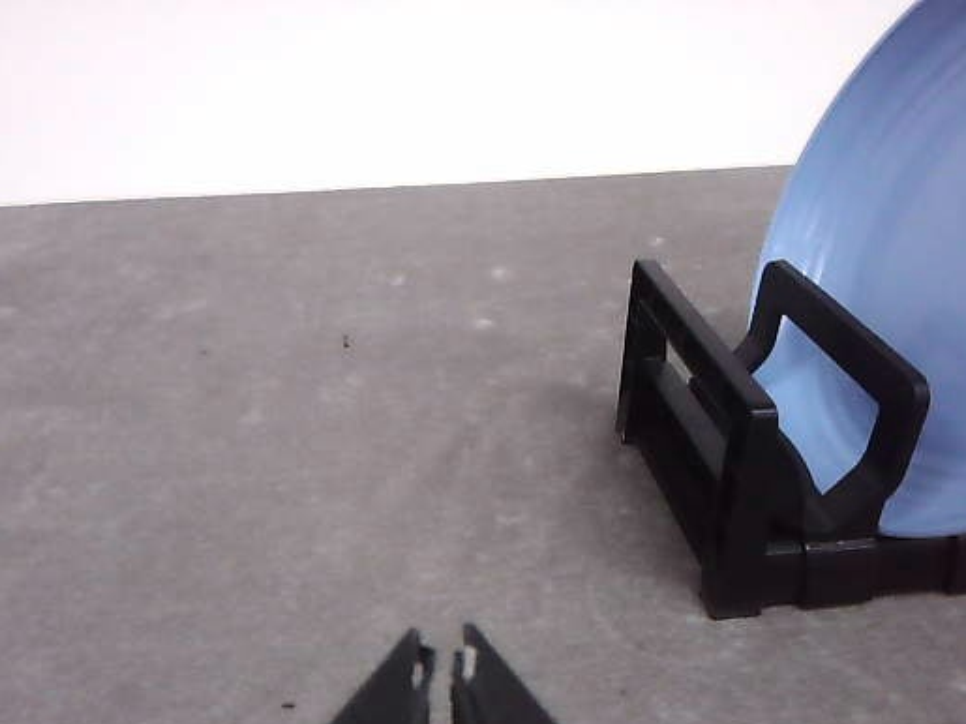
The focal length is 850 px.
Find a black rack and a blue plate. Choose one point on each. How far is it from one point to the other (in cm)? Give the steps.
Black rack: at (777, 543), depth ≈ 27.8 cm
Blue plate: at (897, 207), depth ≈ 33.2 cm
Difference across the image ≈ 14.1 cm
Depth difference = 33.2 − 27.8 = 5.4 cm
Straight-line distance = √(difference across the image² + depth difference²) = √(14.1² + 5.4²) = 15.1 cm
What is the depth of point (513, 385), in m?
0.413
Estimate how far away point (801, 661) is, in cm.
26.4
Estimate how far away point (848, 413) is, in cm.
31.1
